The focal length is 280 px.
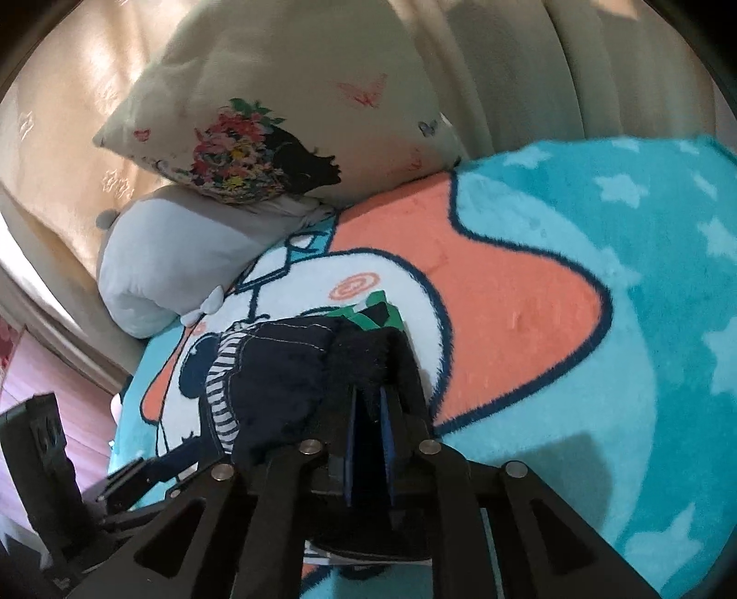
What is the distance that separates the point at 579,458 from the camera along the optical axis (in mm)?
87

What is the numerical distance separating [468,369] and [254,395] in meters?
0.112

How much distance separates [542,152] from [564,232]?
5.17 inches

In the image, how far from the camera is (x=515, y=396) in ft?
0.400

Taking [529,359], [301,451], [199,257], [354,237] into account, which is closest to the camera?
[301,451]

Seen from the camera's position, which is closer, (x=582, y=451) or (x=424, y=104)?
(x=582, y=451)

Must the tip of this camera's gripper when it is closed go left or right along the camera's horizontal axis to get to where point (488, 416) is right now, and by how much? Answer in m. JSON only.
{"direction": "right", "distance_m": 0.060}

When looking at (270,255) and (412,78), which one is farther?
(270,255)

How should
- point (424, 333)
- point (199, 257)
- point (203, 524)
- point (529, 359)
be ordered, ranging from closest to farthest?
point (203, 524), point (529, 359), point (424, 333), point (199, 257)

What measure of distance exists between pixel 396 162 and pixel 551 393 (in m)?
0.248

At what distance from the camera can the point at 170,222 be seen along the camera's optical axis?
27.8 cm

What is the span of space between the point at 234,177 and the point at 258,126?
0.073 metres

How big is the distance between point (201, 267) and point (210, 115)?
0.191 metres

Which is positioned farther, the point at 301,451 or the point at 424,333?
the point at 424,333

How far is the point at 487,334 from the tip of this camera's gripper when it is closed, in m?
0.077

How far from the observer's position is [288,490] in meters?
0.057

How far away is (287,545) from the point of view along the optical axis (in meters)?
0.041

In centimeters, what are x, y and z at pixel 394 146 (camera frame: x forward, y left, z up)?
(23.6, -2.9, 16.4)

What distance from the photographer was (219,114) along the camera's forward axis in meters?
0.176

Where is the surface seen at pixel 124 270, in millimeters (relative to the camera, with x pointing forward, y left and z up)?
(295, 345, 67)

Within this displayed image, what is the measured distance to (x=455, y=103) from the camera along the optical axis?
22.4cm

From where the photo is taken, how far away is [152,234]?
0.277 meters

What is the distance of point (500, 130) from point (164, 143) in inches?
14.34

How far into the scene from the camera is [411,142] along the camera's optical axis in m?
0.235

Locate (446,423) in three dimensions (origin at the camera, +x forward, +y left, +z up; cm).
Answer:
(13.2, -4.1, -5.3)

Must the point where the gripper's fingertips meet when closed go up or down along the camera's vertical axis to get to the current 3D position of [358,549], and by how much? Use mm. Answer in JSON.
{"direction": "down", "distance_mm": 54}

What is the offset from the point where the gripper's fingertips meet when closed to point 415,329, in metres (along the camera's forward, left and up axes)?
(0.047, -0.031, 0.029)
